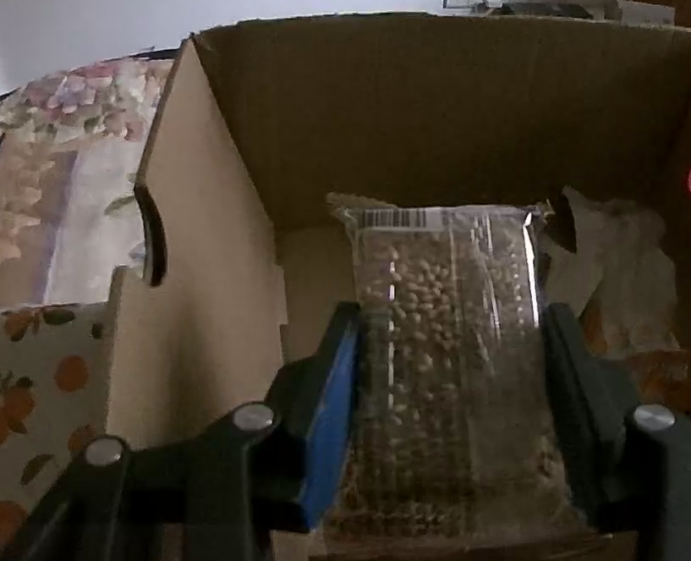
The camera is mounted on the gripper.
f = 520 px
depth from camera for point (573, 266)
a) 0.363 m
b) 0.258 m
b) 0.258 m
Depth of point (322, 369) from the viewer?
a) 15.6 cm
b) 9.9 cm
b) 9.9 cm
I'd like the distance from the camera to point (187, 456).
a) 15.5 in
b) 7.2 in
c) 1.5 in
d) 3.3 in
d) 3.3 in
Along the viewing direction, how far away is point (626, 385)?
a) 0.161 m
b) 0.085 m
b) 0.085 m
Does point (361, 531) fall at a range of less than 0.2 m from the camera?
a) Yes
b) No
a) Yes
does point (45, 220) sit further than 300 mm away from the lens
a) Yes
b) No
a) Yes
